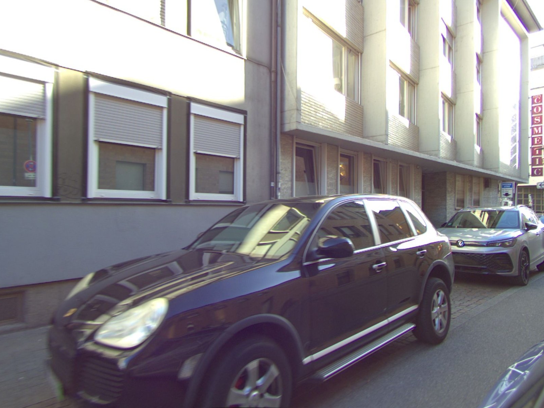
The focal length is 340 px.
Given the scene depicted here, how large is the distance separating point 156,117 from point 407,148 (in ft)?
25.2

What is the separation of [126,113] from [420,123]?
10442mm

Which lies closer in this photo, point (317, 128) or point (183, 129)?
point (183, 129)

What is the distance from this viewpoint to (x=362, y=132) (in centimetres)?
964

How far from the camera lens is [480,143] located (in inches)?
677

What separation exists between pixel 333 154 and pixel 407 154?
130 inches

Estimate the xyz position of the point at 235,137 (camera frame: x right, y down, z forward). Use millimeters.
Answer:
(-684, -1204, 6269)

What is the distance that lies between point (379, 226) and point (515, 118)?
21.2 metres

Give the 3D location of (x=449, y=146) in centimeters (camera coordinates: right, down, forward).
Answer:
(676, -211, 1339)

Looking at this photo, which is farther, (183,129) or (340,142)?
(340,142)

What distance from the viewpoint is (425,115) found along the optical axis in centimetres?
1212

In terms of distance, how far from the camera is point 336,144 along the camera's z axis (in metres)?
8.65

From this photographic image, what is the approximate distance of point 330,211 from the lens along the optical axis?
306 cm

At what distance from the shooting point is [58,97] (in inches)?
164

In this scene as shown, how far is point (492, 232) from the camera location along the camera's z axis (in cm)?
730

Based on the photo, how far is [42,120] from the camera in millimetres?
4123

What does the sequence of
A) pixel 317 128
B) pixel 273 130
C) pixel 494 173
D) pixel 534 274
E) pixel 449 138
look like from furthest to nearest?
pixel 494 173 > pixel 449 138 > pixel 534 274 > pixel 317 128 > pixel 273 130

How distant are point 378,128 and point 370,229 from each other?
6.67m

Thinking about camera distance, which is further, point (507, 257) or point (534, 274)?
point (534, 274)

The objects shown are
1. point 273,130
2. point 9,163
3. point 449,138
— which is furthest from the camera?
point 449,138

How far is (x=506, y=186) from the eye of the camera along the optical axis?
57.6ft

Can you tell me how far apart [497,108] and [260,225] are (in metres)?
18.2

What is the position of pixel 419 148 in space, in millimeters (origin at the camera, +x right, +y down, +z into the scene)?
(5048, -1834, 12018)
